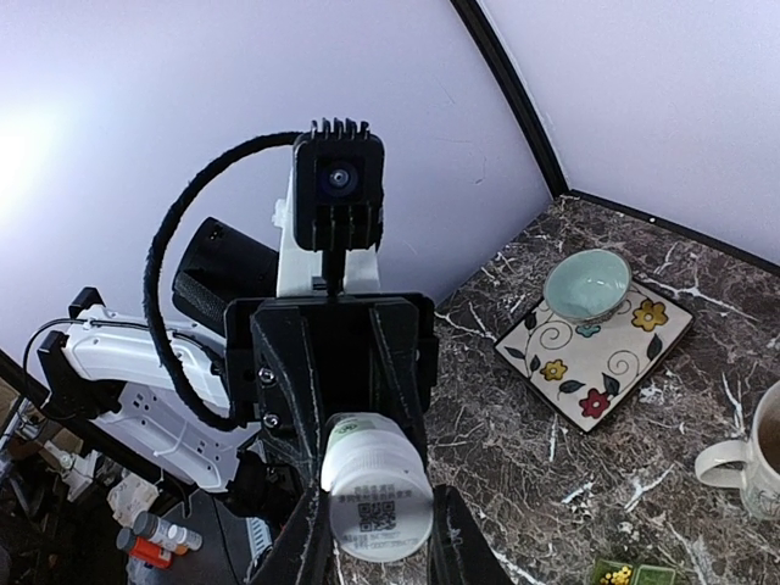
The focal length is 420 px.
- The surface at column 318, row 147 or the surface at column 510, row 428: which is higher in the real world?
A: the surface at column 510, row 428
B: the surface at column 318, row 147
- B
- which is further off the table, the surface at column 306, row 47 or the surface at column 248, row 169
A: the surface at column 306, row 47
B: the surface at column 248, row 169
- A
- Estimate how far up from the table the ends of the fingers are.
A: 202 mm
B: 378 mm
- B
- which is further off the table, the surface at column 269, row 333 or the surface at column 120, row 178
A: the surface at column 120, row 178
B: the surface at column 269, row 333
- A
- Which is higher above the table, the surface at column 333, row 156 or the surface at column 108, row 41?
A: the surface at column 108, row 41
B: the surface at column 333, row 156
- A
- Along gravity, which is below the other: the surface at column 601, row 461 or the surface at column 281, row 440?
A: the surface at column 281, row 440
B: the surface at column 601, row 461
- B
